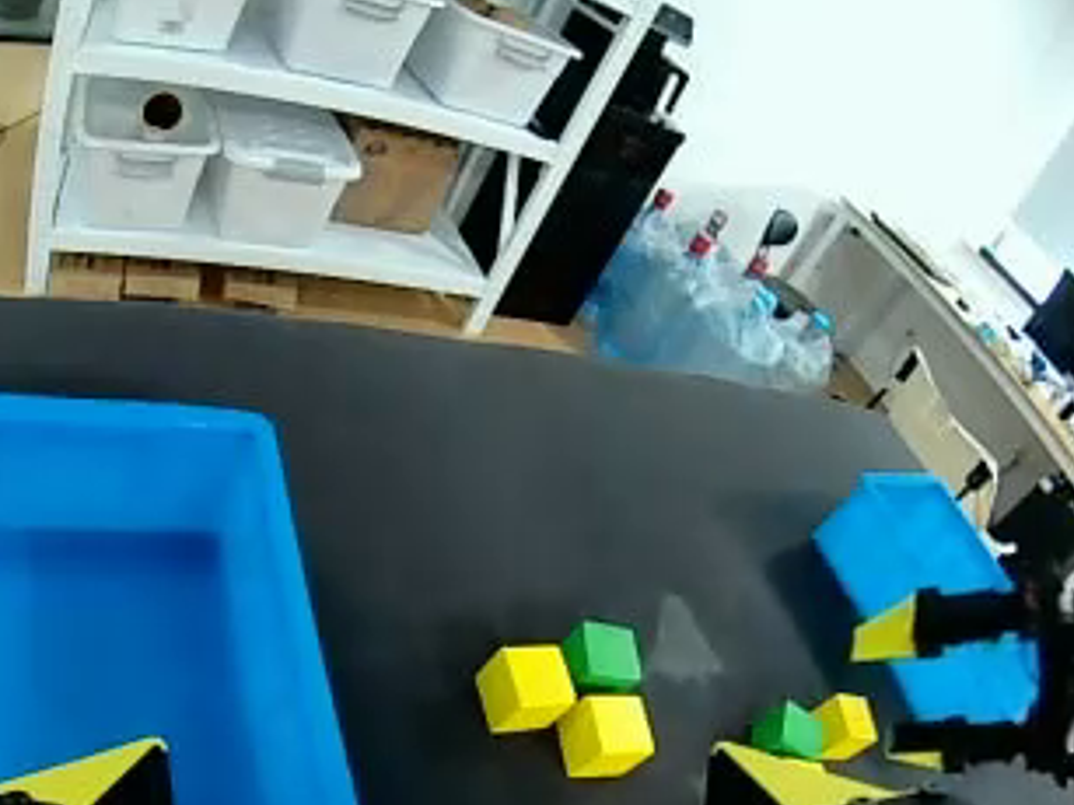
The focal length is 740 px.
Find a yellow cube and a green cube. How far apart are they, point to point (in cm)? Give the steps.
Yellow cube: at (523, 680), depth ≈ 31.4 cm
Green cube: at (599, 652), depth ≈ 34.2 cm
Difference in the image plane ≈ 4.1 cm
Depth difference = 34.2 − 31.4 = 2.8 cm
Distance = √(difference in the image plane² + depth difference²) = √(4.1² + 2.8²) = 5.0 cm
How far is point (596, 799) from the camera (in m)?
0.32
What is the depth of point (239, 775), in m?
0.26
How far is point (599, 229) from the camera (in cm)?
183.9
